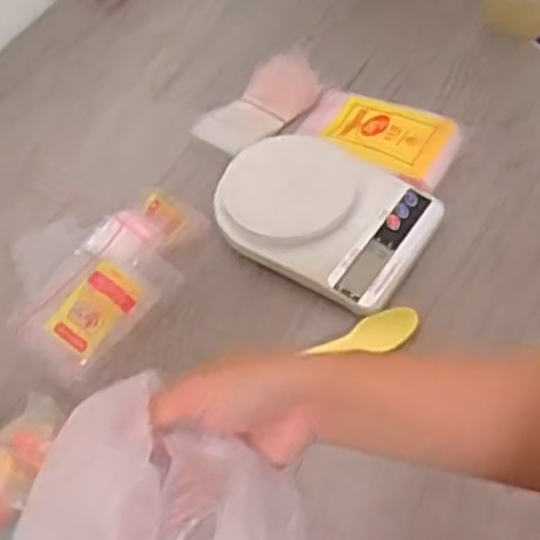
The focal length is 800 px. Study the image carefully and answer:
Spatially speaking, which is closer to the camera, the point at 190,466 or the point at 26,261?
the point at 190,466

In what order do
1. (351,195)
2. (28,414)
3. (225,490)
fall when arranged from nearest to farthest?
(225,490), (28,414), (351,195)

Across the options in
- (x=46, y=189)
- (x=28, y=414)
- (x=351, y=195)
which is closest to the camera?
(x=28, y=414)

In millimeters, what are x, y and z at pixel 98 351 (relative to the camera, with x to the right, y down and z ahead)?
(-130, 61, 627)

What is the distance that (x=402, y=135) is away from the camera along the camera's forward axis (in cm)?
71.8

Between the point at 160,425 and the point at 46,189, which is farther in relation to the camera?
the point at 46,189

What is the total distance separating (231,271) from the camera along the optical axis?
2.284ft

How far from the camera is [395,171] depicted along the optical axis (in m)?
0.690

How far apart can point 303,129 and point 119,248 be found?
0.213 metres

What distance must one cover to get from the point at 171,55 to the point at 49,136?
0.155 m

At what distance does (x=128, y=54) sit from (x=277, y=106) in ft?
0.609

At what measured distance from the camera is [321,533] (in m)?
0.520

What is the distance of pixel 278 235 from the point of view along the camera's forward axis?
65.4 centimetres

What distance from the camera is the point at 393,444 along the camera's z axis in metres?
0.405

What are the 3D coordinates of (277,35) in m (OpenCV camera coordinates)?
(0.010, -0.280, 0.939)

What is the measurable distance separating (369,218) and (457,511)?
0.251 metres

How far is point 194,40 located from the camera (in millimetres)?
875

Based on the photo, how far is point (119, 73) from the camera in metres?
0.830

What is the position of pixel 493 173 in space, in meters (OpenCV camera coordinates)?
(0.202, -0.088, 0.703)

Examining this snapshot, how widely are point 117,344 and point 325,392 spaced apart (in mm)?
271

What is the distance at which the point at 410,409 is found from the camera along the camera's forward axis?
403mm

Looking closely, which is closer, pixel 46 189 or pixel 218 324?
pixel 218 324

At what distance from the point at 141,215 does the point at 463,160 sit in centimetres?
29.6
